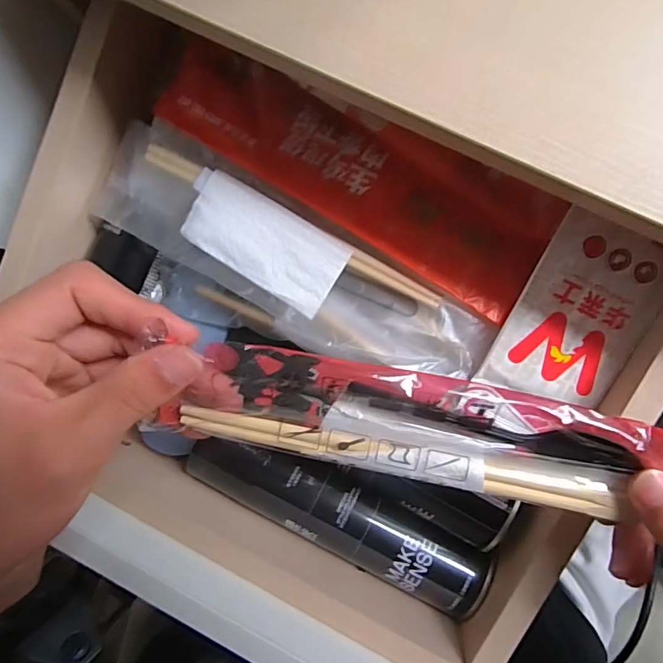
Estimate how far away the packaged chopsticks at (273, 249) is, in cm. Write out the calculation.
Edges: (114, 164), (469, 377)
Real span ~ 23.8 cm
Apparent span = sqrt((469 - 114)**2 + (377 - 164)**2) = 414 px
Focal length ~ 480 px
Depth = focal length * real span / apparent span = 480 * 23.8 / 414 = 27.6 cm
